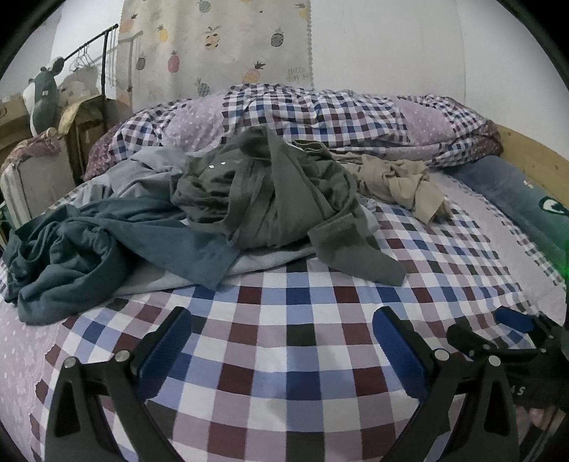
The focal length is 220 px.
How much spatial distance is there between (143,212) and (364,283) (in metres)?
0.340

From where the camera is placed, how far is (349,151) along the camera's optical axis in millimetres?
648

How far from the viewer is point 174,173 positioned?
14.70 inches

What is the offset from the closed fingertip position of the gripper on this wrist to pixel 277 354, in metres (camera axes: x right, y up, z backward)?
(-0.002, -0.051, -0.031)

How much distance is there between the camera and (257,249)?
26.1 centimetres

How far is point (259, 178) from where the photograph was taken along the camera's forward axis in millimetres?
267

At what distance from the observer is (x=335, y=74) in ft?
2.848

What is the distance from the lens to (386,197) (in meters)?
0.391

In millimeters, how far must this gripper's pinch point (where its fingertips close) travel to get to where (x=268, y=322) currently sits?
72

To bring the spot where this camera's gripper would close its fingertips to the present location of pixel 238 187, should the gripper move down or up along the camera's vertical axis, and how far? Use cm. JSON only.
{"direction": "up", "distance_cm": 10.7}

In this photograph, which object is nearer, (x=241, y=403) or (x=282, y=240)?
(x=241, y=403)

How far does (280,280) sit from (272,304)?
35 millimetres

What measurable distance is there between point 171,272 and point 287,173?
177 mm

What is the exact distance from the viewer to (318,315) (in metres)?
0.197

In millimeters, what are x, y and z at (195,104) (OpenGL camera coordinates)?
(-310, 523, -637)

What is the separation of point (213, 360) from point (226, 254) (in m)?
0.127

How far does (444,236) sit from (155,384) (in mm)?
443

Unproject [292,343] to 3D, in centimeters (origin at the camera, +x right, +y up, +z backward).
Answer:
(1.0, -8.1, -17.1)

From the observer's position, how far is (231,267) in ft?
0.782

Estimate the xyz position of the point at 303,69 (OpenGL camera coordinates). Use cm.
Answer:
(12.5, 93.8, -86.9)

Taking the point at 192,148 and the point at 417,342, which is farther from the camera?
the point at 192,148

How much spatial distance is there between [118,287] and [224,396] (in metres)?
0.177

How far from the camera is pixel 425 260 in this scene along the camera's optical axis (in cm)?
26.2

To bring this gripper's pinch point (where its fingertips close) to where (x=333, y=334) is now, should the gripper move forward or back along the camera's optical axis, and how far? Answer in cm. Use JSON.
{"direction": "forward", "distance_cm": 4.6}

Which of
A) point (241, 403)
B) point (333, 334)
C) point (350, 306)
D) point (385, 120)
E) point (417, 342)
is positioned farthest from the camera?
point (385, 120)

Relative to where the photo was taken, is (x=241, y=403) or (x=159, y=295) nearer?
(x=241, y=403)

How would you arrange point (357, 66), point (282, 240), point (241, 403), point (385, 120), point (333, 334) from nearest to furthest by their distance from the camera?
1. point (241, 403)
2. point (333, 334)
3. point (282, 240)
4. point (385, 120)
5. point (357, 66)
